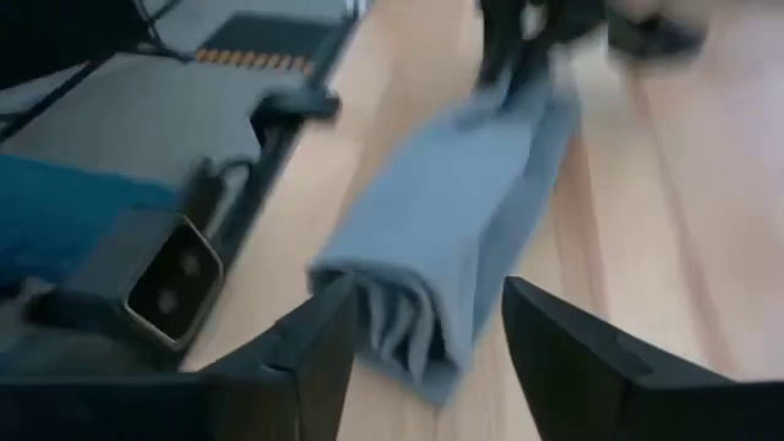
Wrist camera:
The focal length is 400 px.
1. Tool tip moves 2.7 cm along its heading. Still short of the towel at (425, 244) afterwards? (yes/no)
yes
